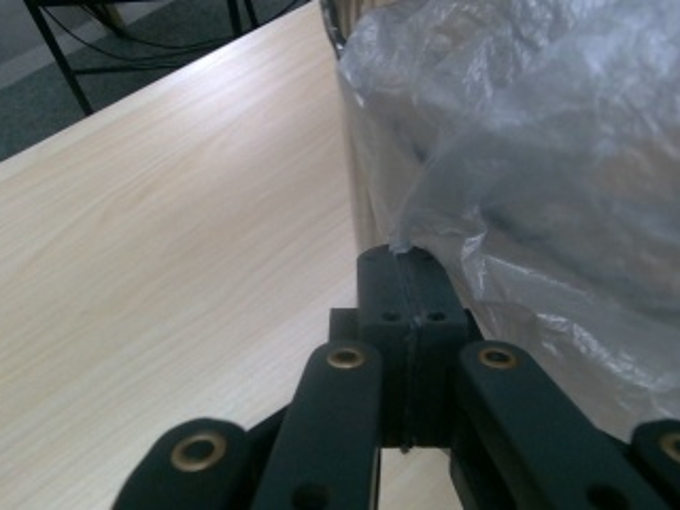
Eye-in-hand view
(1) Please tell me the depth of the spot at (35, 107) as seen from the camera. (Unit: millimetres) Answer in JSON.
Solution: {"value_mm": 1347}
(2) Is the spot at (9, 147) out past 2000mm from the camera? Answer in JSON.
Solution: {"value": false}
(3) I want the one farther from the camera, the spot at (270, 292) or the spot at (678, 451). Answer in JSON.
Solution: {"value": "spot at (270, 292)"}
(4) Please estimate how far the spot at (300, 321) lies from the spot at (270, 292). (Unit: millimetres) Answer in JSON.
Solution: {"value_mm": 34}
